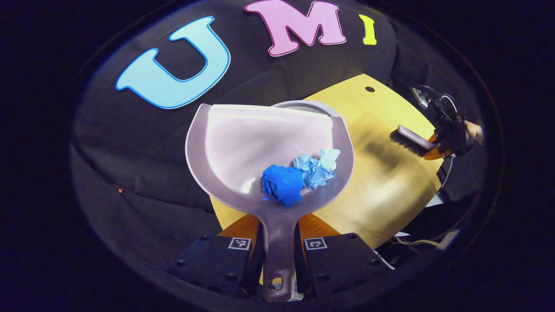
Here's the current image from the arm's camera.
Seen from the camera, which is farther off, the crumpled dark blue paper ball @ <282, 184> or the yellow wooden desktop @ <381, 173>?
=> the yellow wooden desktop
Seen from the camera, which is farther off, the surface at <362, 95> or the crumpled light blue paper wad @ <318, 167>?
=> the surface at <362, 95>
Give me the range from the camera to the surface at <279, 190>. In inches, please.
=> 5.1in
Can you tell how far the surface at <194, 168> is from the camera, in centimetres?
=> 11.4cm
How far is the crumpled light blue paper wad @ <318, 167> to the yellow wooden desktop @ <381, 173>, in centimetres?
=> 28.0cm
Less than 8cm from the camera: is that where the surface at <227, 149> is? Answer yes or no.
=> no
